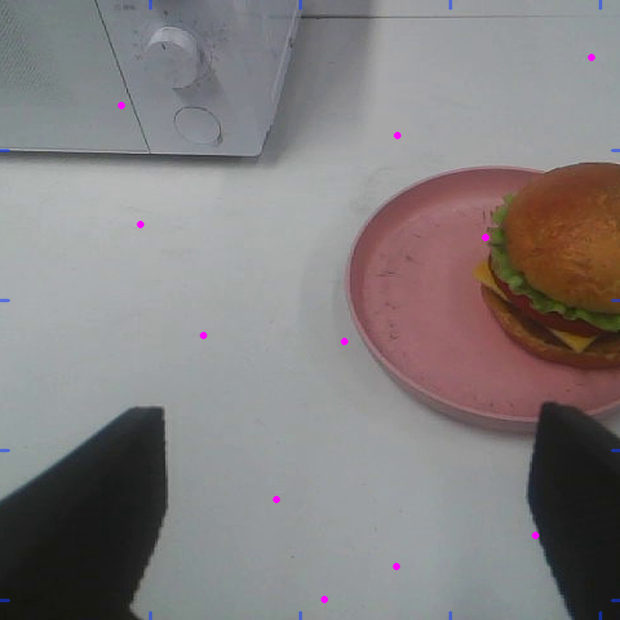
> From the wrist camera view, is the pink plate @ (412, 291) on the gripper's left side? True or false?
False
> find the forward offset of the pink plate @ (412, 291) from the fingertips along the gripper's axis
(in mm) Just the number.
310
